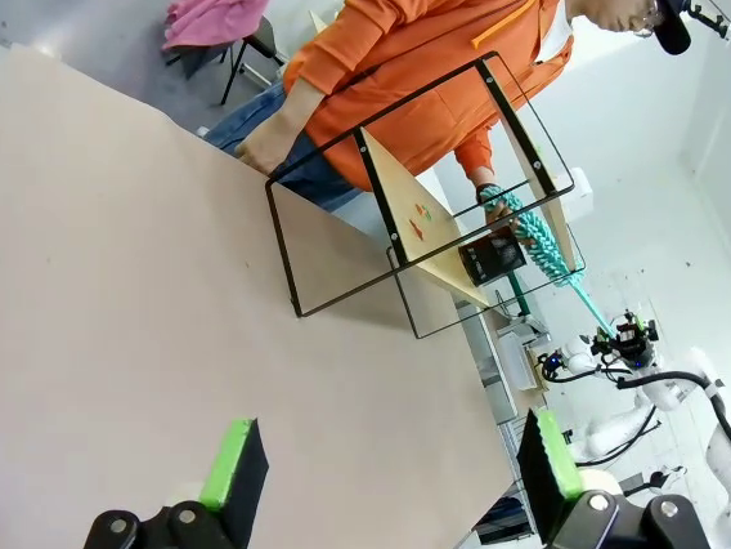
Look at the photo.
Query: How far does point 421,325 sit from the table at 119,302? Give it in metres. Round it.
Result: Looks like 0.73 m.
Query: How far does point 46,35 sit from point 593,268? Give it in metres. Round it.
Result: Looks like 4.26 m.
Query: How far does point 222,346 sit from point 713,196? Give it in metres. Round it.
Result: Looks like 4.25 m.
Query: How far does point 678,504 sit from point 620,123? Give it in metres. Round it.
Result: Looks like 3.70 m.
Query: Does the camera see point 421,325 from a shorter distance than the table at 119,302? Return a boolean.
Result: false
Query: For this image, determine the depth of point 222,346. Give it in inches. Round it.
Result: About 17 in.
